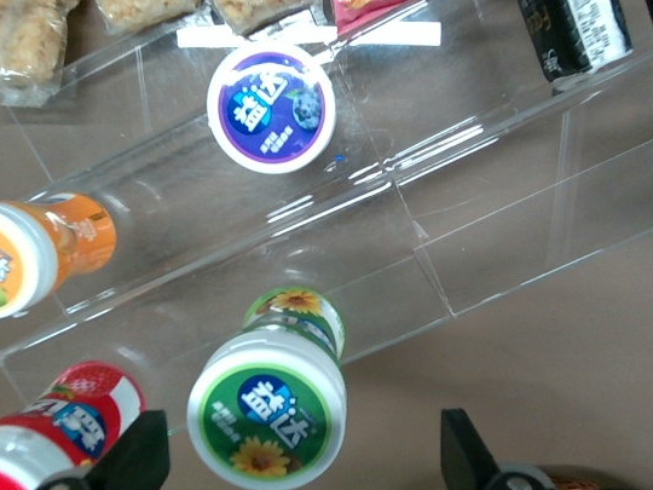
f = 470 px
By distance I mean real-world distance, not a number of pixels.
<question>Between the spot at pixel <86, 421> and the spot at pixel <29, 4>, what's the distance?</question>
<answer>29.1 cm.</answer>
<question>Point to the green gum.</question>
<answer><270, 404></answer>
<question>If you stretched a string from the spot at pixel <345, 44> straight to the spot at pixel <87, 232>, how long would it be?</question>
<answer>22.1 cm.</answer>
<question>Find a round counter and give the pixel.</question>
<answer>The camera can't see the round counter from here.</answer>
